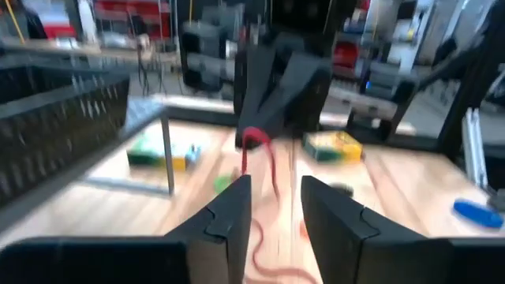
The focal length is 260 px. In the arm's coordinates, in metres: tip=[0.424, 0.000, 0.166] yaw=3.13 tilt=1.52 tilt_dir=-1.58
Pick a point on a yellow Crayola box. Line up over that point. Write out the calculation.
Yellow Crayola box: pixel (332, 146)
Where the gripper would land: below the picture
Error right in the picture ≈ 0.146 m
Error up in the picture ≈ 0.363 m
Picture right, in the arm's axes = (cos(yaw), sin(yaw)) = (cos(3.13), sin(3.13)) = (-1.000, 0.012)
Picture up, in the arm's axes = (-sin(yaw), cos(yaw)) = (-0.012, -1.000)
Move = error right · picture right + error up · picture up = 0.146 · (-1.000, 0.012) + 0.363 · (-0.012, -1.000) = (-0.150, -0.361) m
Target = tip + move = (0.424, 0.000) + (-0.150, -0.361) = (0.274, -0.361) m
Distance to move = √((-0.150)² + (-0.361)²) = 0.391 m
Lined up to begin with (within 0.02 m)? 0.391 ≥ 0.02, so no
